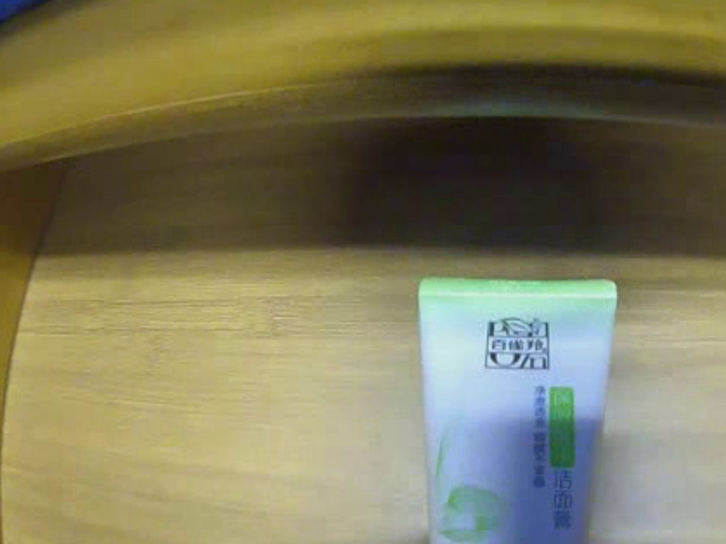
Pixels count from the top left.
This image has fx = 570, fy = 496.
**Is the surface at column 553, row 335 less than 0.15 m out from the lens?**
yes

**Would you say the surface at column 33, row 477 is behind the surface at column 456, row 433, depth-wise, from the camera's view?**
yes

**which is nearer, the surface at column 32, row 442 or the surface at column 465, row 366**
surface at column 465, row 366

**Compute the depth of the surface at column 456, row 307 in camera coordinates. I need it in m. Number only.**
0.117

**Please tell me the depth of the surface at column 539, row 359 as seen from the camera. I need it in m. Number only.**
0.111

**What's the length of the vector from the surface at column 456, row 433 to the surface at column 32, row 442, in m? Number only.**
0.232

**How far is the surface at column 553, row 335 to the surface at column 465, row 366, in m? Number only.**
0.020

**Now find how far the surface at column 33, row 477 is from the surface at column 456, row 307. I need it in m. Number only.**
0.240

